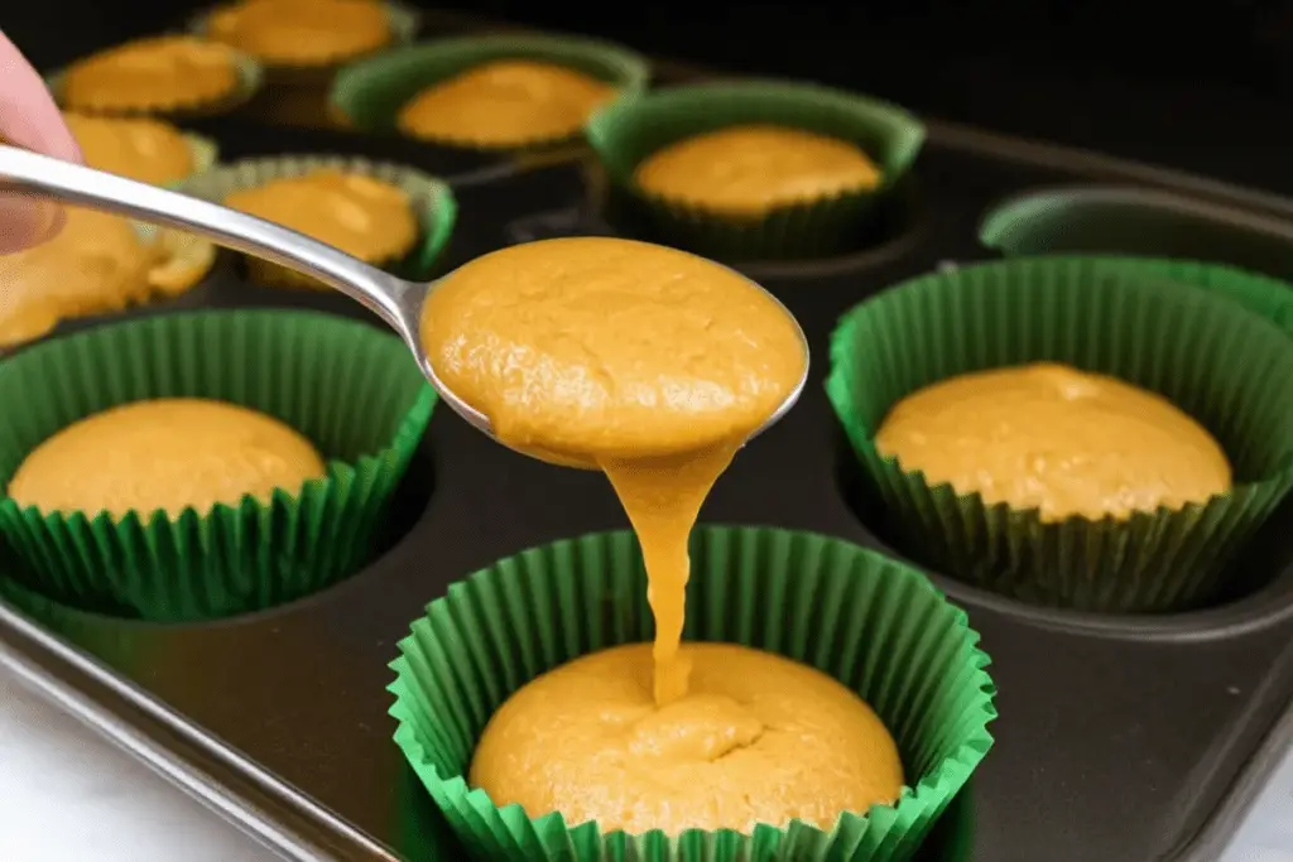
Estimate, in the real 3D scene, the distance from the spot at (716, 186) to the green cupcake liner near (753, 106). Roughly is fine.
4 centimetres

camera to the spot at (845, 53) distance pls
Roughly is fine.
47 centimetres

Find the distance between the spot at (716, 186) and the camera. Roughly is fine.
44 centimetres

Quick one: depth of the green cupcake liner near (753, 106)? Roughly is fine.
48 centimetres

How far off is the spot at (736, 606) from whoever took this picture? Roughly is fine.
33 centimetres

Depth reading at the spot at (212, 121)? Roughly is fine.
48 centimetres

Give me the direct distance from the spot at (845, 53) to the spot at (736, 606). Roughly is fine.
18 centimetres

